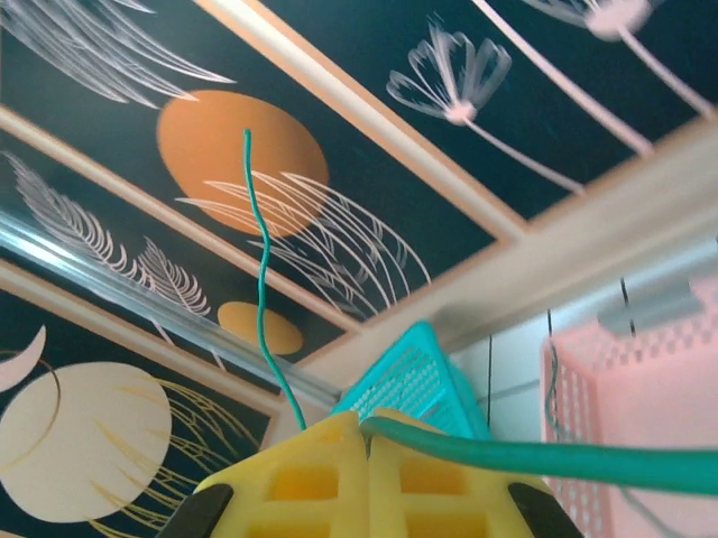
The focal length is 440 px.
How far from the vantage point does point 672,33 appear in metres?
0.36

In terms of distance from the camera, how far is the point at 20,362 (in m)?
0.71

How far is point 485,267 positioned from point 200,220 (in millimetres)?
423

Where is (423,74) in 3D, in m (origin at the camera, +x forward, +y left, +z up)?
(0.431, -0.063, 0.194)

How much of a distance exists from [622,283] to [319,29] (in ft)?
1.44

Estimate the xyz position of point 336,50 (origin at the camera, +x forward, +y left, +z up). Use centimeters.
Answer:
(43.2, 2.2, 21.8)

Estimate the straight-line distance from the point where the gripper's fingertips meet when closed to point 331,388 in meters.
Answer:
0.94

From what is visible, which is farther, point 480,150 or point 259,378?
point 259,378

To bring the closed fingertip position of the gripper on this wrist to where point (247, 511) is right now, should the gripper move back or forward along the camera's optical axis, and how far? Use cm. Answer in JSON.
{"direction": "back", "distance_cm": 3.5}

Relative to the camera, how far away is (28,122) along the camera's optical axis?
59.2cm

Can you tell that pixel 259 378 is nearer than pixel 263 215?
No

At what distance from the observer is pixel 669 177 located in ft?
1.49

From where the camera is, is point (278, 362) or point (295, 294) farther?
point (278, 362)

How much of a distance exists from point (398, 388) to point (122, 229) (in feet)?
1.70

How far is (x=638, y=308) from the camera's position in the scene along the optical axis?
15.27 inches

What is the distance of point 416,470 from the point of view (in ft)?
0.23

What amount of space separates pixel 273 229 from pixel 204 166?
0.13m

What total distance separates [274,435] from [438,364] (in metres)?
0.50

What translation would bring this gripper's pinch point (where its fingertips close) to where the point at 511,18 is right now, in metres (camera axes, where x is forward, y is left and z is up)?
(0.285, -0.129, 0.254)

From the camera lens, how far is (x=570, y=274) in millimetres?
581

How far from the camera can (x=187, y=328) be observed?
2.911 ft

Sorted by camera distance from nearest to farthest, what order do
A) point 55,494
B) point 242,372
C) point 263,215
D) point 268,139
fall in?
point 268,139 → point 263,215 → point 55,494 → point 242,372

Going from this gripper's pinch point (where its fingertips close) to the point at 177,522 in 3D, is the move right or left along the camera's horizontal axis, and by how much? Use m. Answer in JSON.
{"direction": "left", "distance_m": 0.025}

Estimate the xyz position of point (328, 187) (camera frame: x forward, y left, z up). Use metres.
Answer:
(0.564, 0.039, 0.109)

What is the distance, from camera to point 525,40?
38.8 cm

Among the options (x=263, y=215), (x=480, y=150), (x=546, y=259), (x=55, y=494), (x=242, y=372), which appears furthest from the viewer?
(x=242, y=372)

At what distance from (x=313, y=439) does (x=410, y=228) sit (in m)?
0.52
